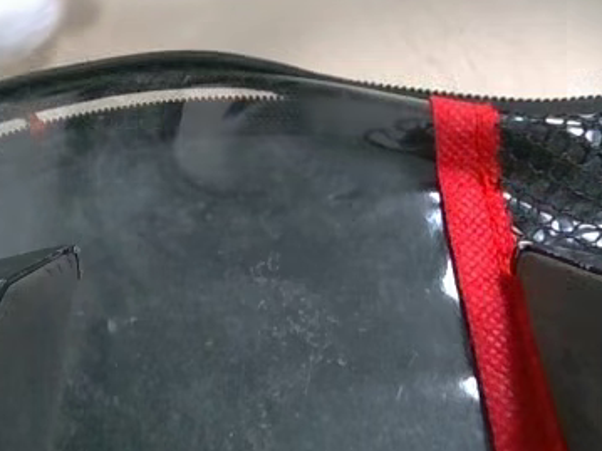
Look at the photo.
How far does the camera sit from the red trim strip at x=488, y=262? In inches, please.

About 4.4 in

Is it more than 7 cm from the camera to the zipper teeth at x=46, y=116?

Yes

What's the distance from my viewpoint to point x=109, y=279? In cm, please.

About 11.6 cm

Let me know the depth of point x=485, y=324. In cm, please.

About 10.8 cm

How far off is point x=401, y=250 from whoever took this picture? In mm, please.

About 116 mm

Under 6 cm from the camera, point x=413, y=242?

No

